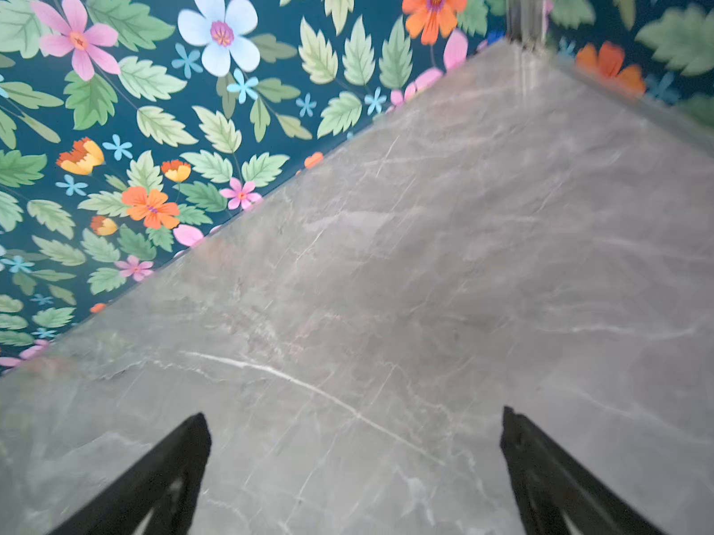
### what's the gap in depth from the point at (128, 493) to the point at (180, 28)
Close to 263 millimetres.

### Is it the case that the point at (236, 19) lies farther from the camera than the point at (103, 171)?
no

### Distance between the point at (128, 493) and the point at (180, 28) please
Around 426 millimetres, point to point.

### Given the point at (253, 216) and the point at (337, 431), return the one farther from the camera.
The point at (253, 216) sits farther back.

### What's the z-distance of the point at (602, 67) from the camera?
It's 346 millimetres away.

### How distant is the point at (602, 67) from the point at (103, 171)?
Looks like 654 millimetres.

